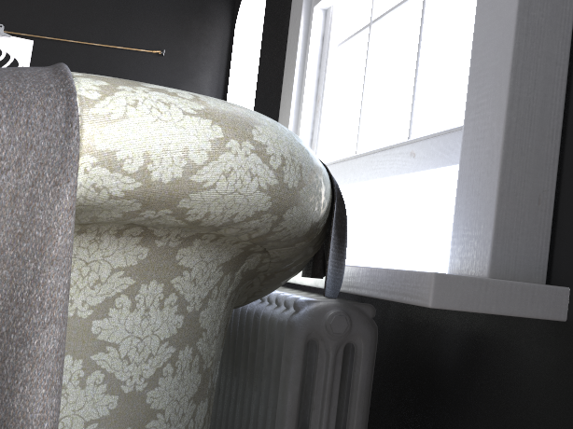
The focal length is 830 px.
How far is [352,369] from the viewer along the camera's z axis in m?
2.16

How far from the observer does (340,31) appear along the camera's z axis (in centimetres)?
314

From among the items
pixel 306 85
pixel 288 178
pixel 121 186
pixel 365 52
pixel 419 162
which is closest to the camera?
pixel 121 186

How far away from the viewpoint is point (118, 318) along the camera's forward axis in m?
1.27

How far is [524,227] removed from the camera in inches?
65.2

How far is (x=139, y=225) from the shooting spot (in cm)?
122

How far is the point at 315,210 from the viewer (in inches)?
55.2

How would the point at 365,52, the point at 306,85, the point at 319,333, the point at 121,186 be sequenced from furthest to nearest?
the point at 306,85 → the point at 365,52 → the point at 319,333 → the point at 121,186

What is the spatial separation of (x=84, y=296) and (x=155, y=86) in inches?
12.9

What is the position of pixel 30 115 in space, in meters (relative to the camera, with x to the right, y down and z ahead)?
(-0.31, -0.12, 1.01)

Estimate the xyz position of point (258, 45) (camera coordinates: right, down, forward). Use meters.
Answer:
(-0.18, -1.10, 5.45)

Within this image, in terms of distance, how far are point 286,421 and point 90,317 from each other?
0.91 meters

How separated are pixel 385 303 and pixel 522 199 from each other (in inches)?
34.6

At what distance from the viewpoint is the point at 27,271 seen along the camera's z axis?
989mm

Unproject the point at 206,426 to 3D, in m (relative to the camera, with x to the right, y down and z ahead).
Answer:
(-0.16, 0.42, 1.63)

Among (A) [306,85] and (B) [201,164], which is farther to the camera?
(A) [306,85]

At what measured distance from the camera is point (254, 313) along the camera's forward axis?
239cm

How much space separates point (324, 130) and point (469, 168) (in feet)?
4.69

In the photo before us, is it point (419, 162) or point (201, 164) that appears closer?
point (201, 164)

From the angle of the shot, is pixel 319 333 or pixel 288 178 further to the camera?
pixel 319 333

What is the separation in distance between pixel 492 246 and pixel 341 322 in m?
0.53

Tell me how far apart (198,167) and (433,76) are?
130cm

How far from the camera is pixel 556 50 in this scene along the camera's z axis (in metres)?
1.69
